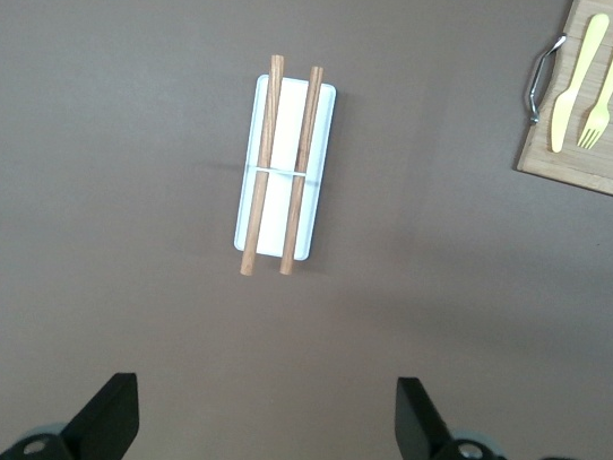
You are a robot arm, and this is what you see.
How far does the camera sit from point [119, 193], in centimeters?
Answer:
61.5
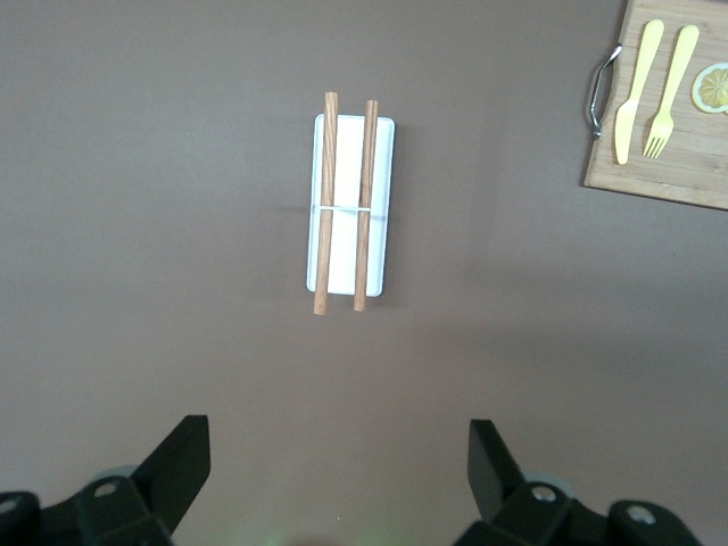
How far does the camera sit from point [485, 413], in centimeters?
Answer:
64.5
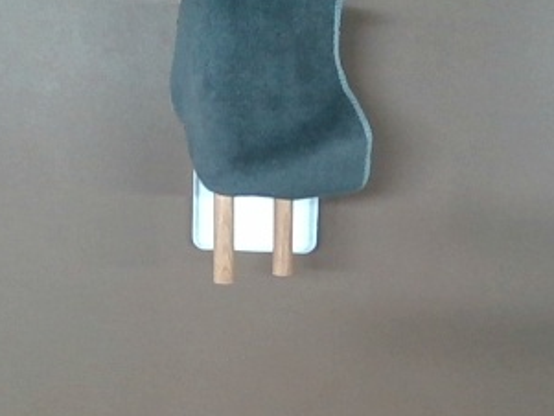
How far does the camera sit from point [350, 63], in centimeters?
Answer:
59.7
